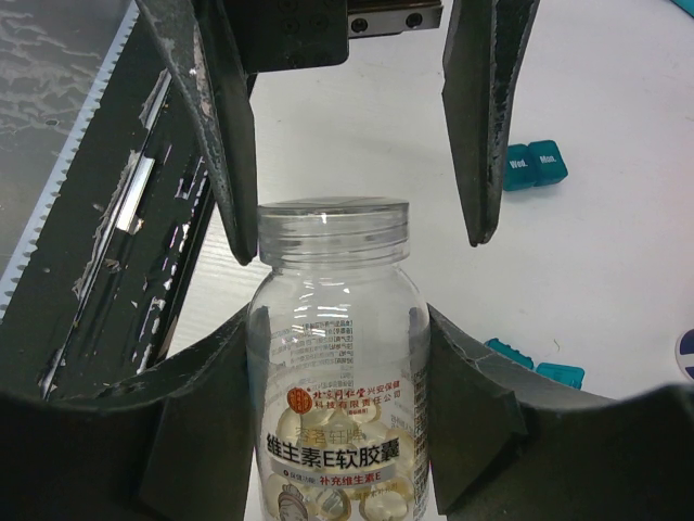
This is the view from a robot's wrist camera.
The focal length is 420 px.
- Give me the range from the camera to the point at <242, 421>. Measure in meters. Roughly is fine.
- ~0.11 m.
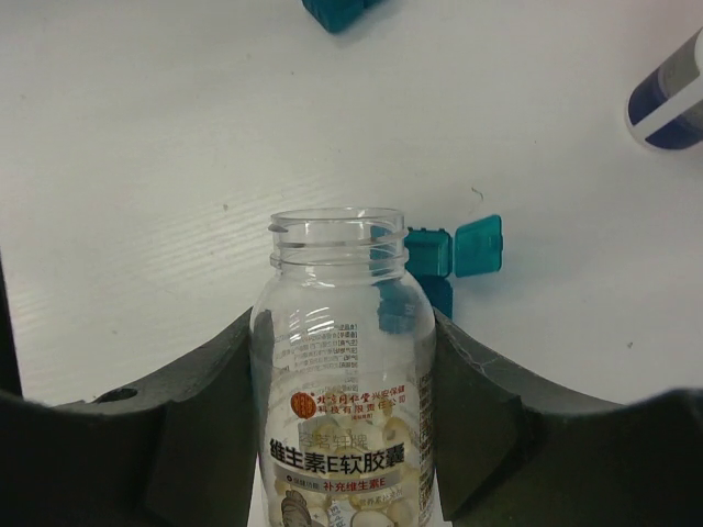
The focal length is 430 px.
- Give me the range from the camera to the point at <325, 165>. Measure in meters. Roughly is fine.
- ~0.27 m.
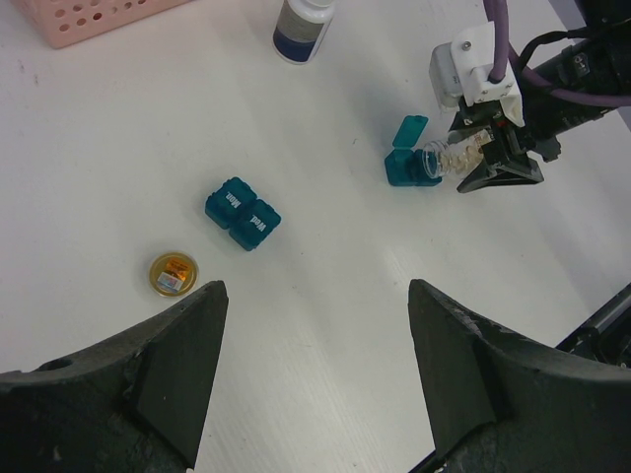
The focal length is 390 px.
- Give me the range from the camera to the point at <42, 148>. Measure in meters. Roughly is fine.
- ~0.31 m.
